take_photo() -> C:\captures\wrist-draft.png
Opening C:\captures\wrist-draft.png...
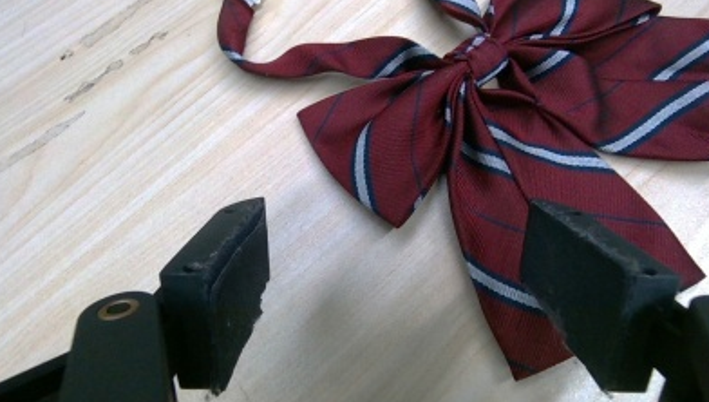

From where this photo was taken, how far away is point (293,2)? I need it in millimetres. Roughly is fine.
174
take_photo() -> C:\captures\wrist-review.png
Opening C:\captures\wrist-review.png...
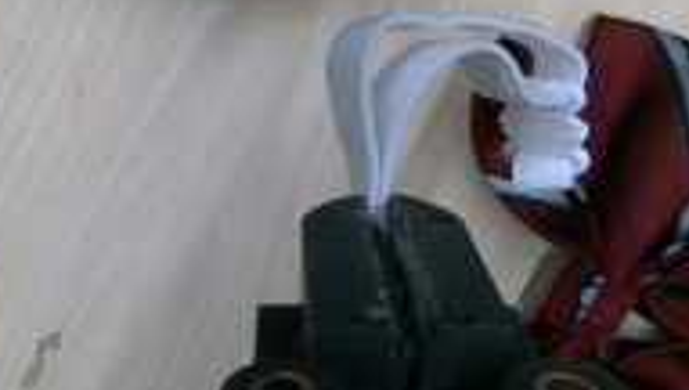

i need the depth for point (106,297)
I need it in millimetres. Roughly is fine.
205
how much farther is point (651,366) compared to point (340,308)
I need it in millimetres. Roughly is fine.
98
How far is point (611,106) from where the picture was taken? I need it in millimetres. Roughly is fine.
184
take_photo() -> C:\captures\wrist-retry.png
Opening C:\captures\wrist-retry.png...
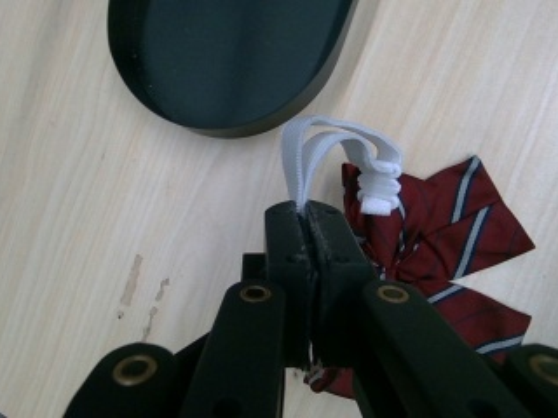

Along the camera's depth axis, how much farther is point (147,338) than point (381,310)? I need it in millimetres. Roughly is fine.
200
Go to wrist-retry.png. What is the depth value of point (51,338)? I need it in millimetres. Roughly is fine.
284
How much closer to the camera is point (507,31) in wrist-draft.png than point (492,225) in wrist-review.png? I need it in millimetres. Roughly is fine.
57
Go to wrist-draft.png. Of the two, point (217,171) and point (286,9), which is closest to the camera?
point (217,171)
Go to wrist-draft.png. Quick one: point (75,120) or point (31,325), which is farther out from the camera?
point (75,120)
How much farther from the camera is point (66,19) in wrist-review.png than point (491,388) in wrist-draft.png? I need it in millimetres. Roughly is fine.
97
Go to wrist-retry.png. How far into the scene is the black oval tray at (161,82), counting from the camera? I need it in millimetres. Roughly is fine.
264
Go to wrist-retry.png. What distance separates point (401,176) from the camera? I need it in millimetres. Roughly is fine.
228
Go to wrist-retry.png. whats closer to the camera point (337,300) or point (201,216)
point (337,300)
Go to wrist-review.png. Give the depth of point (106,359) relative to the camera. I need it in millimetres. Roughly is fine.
205
